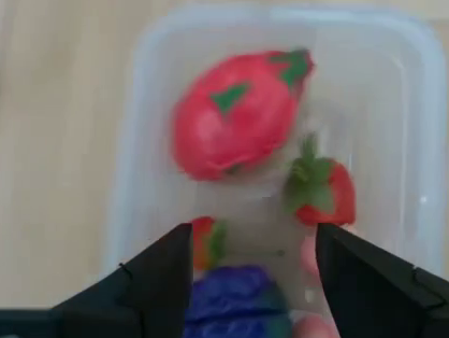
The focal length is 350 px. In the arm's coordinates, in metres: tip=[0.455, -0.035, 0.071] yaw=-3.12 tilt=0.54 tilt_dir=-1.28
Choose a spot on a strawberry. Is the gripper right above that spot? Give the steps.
Strawberry: pixel (321, 192)
Where the gripper would land: (262, 235)
Offset right in the image ≈ 0.025 m
Offset up in the image ≈ 0.018 m
Image right, in the arm's axes = (cos(yaw), sin(yaw)) = (cos(-3.12), sin(-3.12)) = (-1.000, -0.022)
Image up, in the arm's axes = (-sin(yaw), cos(yaw)) = (0.022, -1.000)
Move = offset right * image right + offset up * image up = 0.025 * (-1.000, -0.022) + 0.018 * (0.022, -1.000) = (-0.025, -0.019) m
New position = tip + move = (0.455, -0.035) + (-0.025, -0.019) = (0.430, -0.054) m
Length of the move = sqrt((-0.025)^2 + (-0.019)^2) = 0.031 m
Lined up (within 0.02 m)? 0.031 >= 0.02, so no
